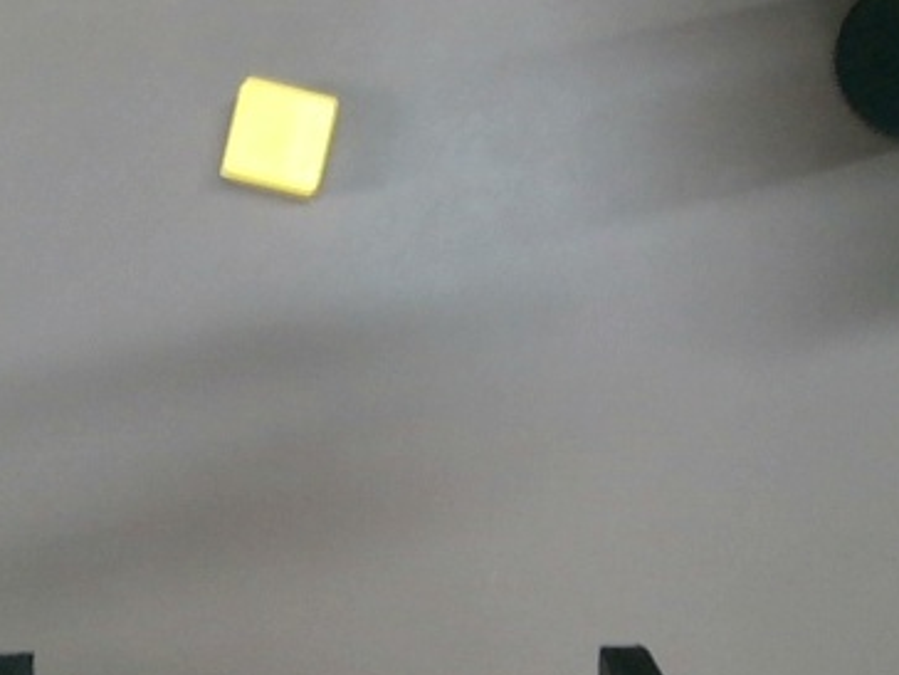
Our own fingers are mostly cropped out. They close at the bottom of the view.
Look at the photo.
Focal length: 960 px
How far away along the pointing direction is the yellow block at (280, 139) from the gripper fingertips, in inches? 13.7 in
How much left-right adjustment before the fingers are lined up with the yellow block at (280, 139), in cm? left 3.9 cm
